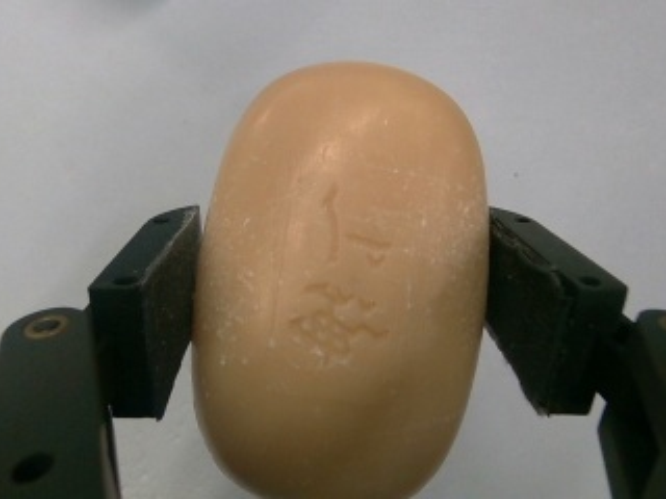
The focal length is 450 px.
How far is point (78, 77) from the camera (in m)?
0.209
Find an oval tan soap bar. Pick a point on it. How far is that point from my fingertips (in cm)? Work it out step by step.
Where the fingertips would meet: at (328, 230), depth ≈ 10.8 cm
Oval tan soap bar: at (342, 267), depth ≈ 8.0 cm
Forward = object depth - fingertip depth = 8.0 - 10.8 = -2.8 cm
Right of the fingertips ≈ 0.1 cm
Down from the fingertips ≈ 0.8 cm
Straight-line distance = sqrt(forward^2 + right^2 + down^2) = sqrt((-2.8)^2 + 0.1^2 + 0.8^2) = 2.9 cm
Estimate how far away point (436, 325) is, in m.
0.084
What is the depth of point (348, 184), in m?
0.083
